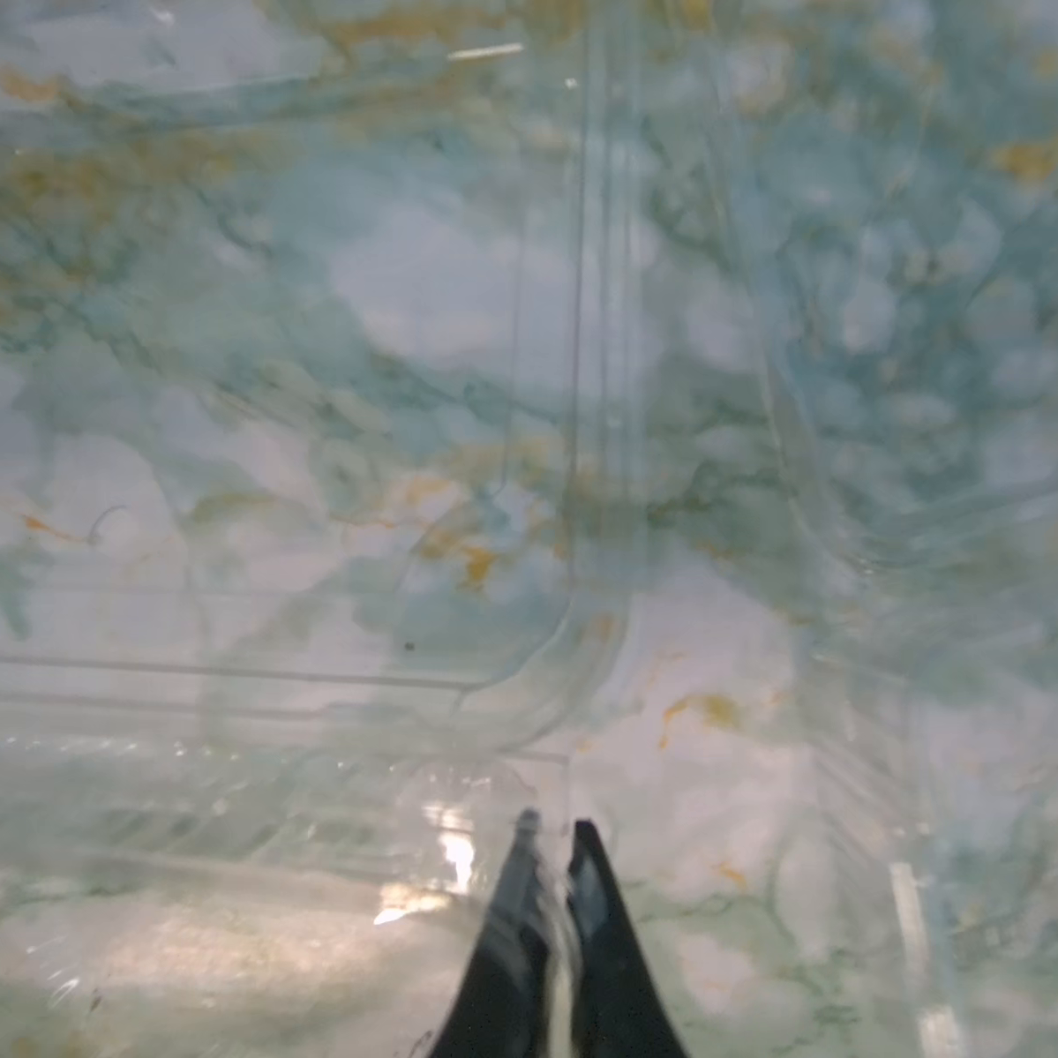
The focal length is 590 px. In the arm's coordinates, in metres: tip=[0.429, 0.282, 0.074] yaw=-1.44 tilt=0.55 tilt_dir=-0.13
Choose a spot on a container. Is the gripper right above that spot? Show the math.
Container: pixel (144, 358)
Spot straight below the gripper: (506, 745)
Error right in the picture ≈ -0.088 m
Error up in the picture ≈ 0.088 m
Picture right, in the arm's axes = (cos(yaw), sin(yaw)) = (cos(-1.44), sin(-1.44)) = (0.130, -0.991)
Picture up, in the arm's axes = (-sin(yaw), cos(yaw)) = (0.991, 0.130)
Move = error right × picture right + error up × picture up = -0.088 × (0.130, -0.991) + 0.088 × (0.991, 0.130) = (0.076, 0.099) m
Target = tip + move = (0.429, 0.282) + (0.076, 0.099) = (0.505, 0.381) m
Distance to move = √(0.076² + 0.099²) = 0.125 m
Lined up (within 0.02 m)? 0.125 ≥ 0.02, so no
